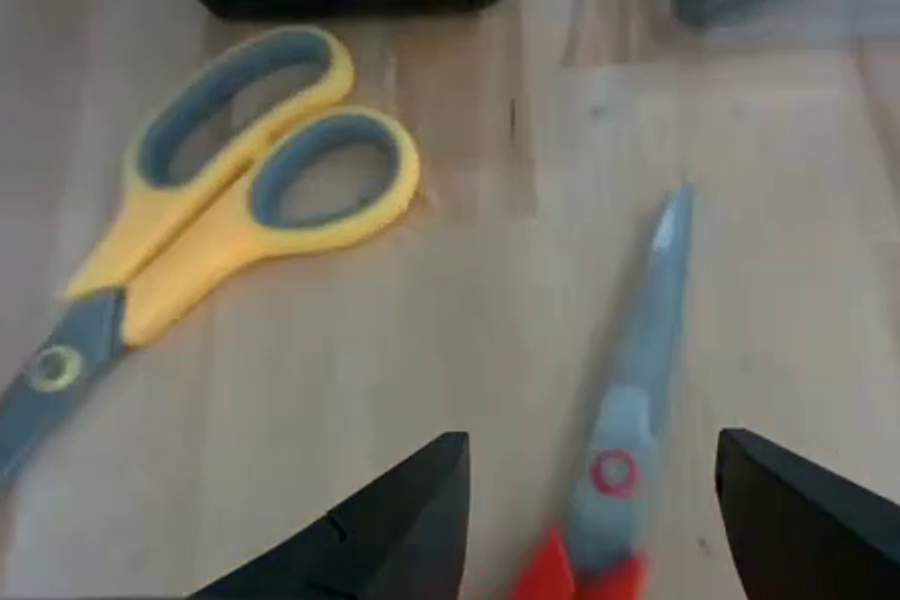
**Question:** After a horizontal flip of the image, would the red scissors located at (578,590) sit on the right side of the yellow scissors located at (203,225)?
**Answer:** no

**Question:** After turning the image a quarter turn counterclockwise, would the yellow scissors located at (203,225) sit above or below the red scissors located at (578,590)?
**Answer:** below

